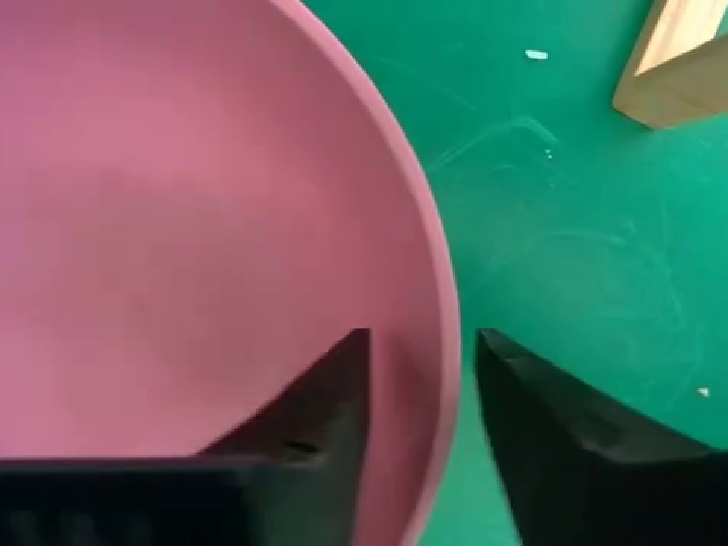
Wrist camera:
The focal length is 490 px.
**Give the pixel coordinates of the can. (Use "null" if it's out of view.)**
null

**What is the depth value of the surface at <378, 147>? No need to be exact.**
9 cm

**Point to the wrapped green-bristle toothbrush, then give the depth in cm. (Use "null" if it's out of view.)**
null

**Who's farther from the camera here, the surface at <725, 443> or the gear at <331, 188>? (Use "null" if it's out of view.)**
null

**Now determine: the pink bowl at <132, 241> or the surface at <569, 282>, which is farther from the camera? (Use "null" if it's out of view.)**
the surface at <569, 282>

